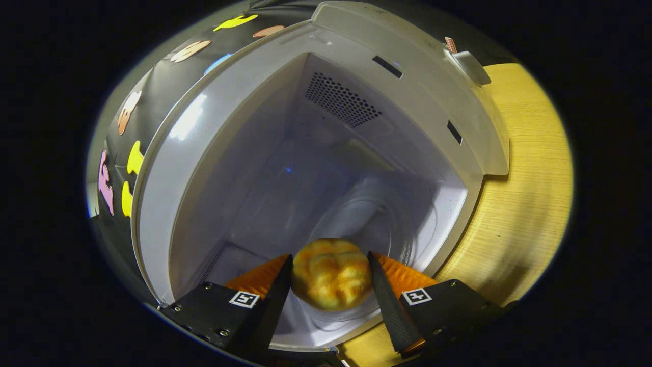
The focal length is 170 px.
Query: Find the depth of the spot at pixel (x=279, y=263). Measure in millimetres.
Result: 108 millimetres from the camera.
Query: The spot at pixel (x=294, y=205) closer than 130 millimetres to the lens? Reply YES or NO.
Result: NO
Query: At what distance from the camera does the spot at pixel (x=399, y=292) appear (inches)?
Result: Roughly 2.7 inches.
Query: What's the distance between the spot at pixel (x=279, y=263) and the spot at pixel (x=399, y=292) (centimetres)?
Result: I'd say 8.4 centimetres.
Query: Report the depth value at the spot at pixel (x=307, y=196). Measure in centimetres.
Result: It's about 27.4 centimetres away.
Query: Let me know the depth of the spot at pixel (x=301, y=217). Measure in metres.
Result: Roughly 0.277 metres.
